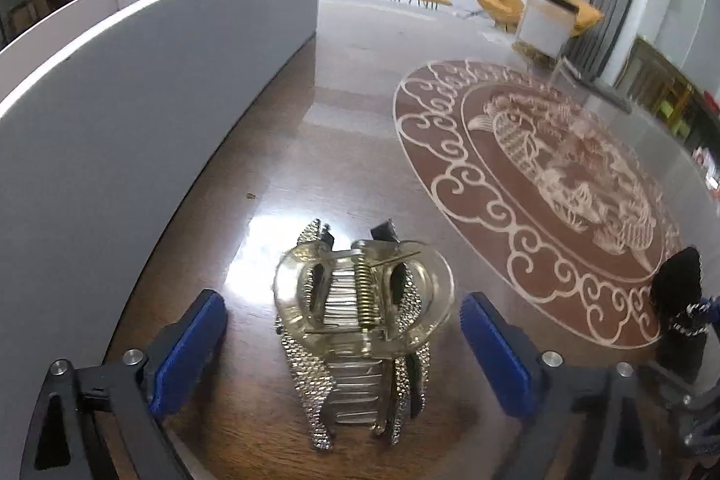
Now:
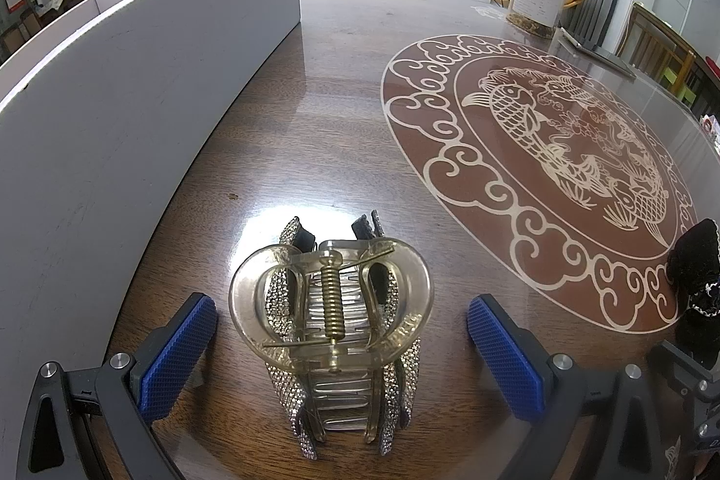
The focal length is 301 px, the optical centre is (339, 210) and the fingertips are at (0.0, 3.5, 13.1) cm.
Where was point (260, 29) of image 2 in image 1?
[281, 37]
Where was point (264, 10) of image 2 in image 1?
[287, 19]
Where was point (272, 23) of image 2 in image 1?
[290, 31]
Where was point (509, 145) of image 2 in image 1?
[510, 168]
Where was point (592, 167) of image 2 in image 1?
[584, 193]
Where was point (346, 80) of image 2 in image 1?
[359, 95]
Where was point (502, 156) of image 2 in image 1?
[503, 178]
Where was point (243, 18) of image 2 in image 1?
[268, 24]
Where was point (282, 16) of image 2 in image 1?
[300, 26]
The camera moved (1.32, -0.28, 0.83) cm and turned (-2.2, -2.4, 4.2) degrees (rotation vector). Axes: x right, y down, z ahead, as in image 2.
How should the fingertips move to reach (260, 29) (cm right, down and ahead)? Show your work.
Same point in image 1: (281, 37)
Lens distortion: too large to triangulate
Depth ≈ 20.3 cm
Right of the camera ≈ -6.3 cm
Down from the camera ≈ -14.5 cm
From the fingertips = (right, down, depth) - fingertips = (-6.3, -14.5, 20.3) - (0.0, 3.5, 13.1) = (-6.3, -18.0, 7.2) cm
Is that point where the fingertips would close? no
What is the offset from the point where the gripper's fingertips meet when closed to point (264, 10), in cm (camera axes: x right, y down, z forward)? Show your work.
Same point in image 1: (287, 19)
Lens distortion: too large to triangulate
Depth ≈ 19.8 cm
Right of the camera ≈ -6.0 cm
Down from the camera ≈ -16.1 cm
From the fingertips = (right, down, depth) - fingertips = (-6.0, -16.1, 19.8) - (0.0, 3.5, 13.1) = (-6.0, -19.6, 6.7) cm
Is that point where the fingertips would close? no
